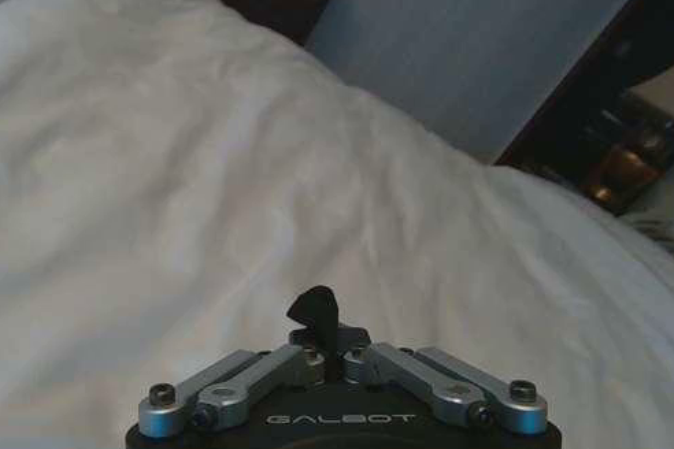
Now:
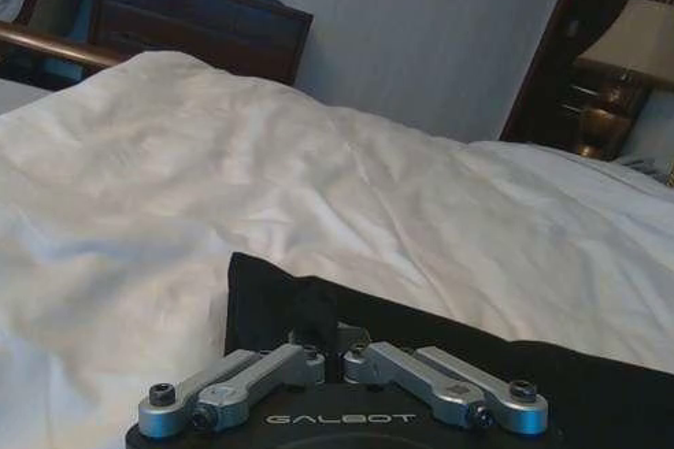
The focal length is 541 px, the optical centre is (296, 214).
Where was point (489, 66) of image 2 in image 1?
[523, 66]
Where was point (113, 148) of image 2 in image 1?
out of view
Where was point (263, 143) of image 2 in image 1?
[244, 163]
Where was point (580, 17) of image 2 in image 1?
[634, 39]
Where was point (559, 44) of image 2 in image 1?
[603, 63]
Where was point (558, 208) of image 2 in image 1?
[596, 319]
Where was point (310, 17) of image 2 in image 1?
out of view
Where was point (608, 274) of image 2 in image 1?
out of view
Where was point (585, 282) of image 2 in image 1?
out of view
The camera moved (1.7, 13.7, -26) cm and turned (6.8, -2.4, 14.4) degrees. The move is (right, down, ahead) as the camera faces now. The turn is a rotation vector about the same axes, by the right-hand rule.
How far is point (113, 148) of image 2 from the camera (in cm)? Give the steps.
Match in image 1: out of view, so can't triangulate
Depth ~ 59.9 cm
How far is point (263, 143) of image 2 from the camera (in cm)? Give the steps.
Match in image 1: (244, 163)
Lens distortion: small
With the camera's turn undone = (244, 163) rotated by (-6.8, 2.4, -14.4) degrees = (264, 238)
Parallax in y = 238 - 143 = 95 px
Pixels from centre = 238 - 214 = 24 px
Depth = (focal length * move down - pixels from centre * move ahead) / parallax = (541 * 13.7 - 24 * (-26)) / 95 = (7411.7 - (-624)) / 95 = 8035.7 / 95 = 84.6 cm
